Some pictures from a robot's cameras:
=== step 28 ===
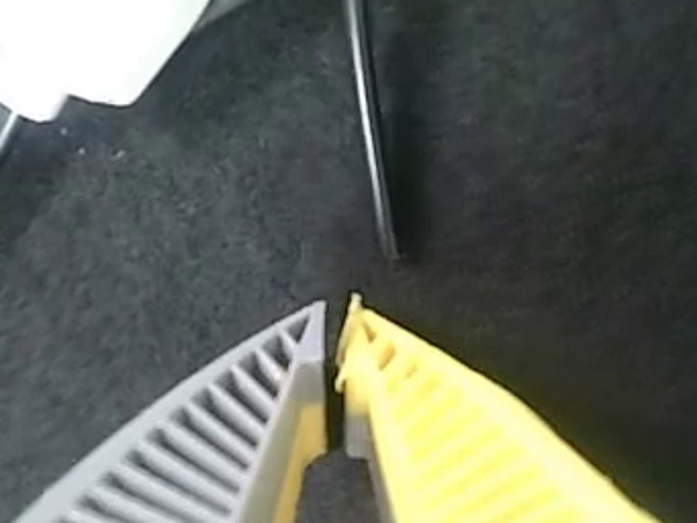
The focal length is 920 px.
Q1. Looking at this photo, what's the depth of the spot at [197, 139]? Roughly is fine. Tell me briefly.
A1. 14 cm or so.

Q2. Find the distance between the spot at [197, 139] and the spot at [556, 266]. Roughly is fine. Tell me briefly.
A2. ~6 cm

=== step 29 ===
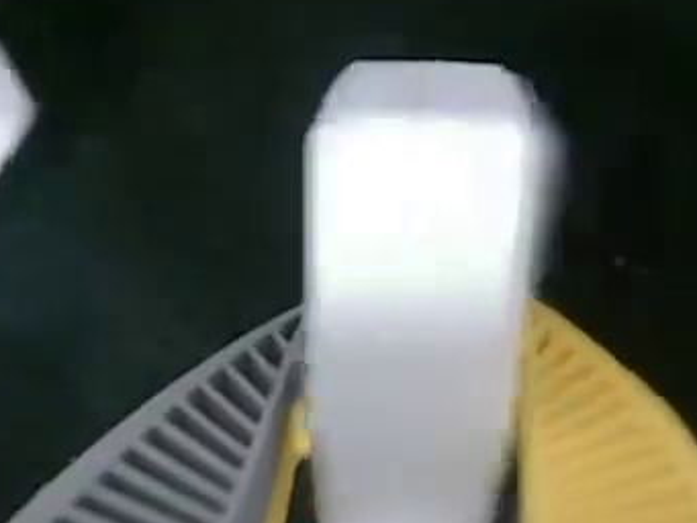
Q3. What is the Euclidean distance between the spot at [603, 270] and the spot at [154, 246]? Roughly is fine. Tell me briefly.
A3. approx 7 cm

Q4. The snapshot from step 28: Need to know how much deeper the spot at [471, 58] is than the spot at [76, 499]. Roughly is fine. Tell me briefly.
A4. 3 cm farther.

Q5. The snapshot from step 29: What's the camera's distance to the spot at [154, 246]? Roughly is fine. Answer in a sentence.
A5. It's about 14 cm away.

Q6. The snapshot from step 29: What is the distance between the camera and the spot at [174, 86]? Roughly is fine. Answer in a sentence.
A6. It's 13 cm away.

